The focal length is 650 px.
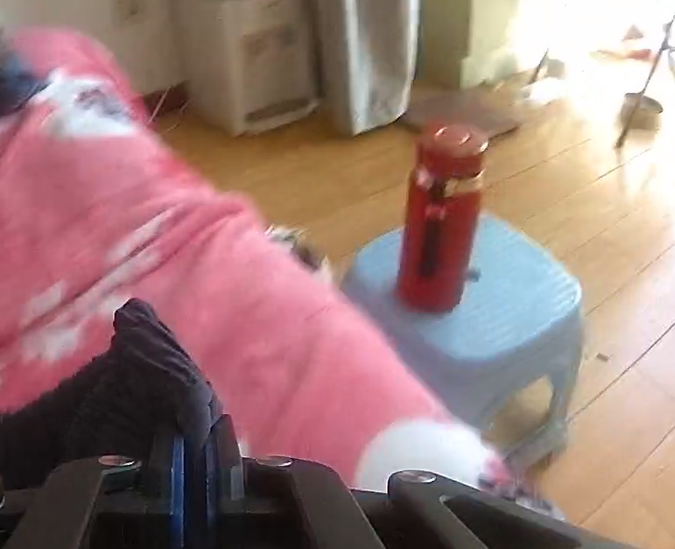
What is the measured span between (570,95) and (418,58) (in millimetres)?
460

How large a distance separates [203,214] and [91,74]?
352 mm

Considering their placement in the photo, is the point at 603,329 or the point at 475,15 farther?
the point at 475,15

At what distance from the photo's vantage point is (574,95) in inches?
69.46

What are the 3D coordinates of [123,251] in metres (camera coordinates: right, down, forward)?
(-0.133, -0.014, 0.392)

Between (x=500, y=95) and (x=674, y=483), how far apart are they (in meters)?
1.176

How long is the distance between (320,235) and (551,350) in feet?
1.986

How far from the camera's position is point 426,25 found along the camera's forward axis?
1.661m

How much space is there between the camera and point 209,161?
55.86 inches

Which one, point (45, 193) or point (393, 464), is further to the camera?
point (45, 193)

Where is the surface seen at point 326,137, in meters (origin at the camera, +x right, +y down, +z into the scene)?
(-0.021, -0.321, 1.513)

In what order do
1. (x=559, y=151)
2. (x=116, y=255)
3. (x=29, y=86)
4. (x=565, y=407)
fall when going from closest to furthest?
1. (x=116, y=255)
2. (x=29, y=86)
3. (x=565, y=407)
4. (x=559, y=151)

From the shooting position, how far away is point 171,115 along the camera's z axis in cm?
158.9

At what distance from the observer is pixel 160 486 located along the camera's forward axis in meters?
0.096

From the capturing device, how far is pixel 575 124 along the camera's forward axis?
162.6 cm

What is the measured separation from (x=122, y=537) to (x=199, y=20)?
148.8 centimetres

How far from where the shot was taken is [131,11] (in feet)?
4.586

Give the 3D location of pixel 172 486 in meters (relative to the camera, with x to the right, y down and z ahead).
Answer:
(-0.025, 0.034, 0.097)

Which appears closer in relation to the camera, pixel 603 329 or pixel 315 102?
pixel 603 329

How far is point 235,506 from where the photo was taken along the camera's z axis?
9.4cm

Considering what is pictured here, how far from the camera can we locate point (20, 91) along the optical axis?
1.837ft

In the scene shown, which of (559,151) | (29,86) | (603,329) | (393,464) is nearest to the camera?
(393,464)

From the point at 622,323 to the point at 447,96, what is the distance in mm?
829
